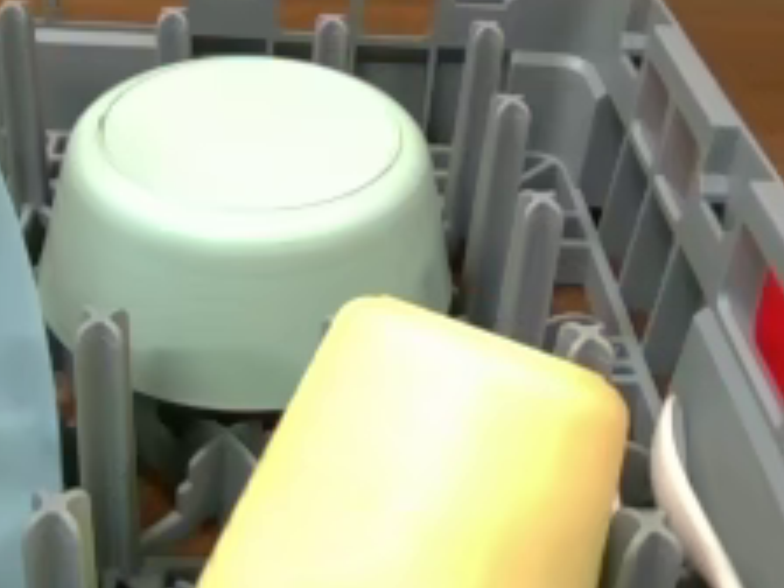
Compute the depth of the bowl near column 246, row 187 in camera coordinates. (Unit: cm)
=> Along the camera's viewing axis, the bowl near column 246, row 187 is 28.7 centimetres out.
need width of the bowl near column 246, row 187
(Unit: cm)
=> From the image, the width of the bowl near column 246, row 187 is estimated at 10.2 centimetres.
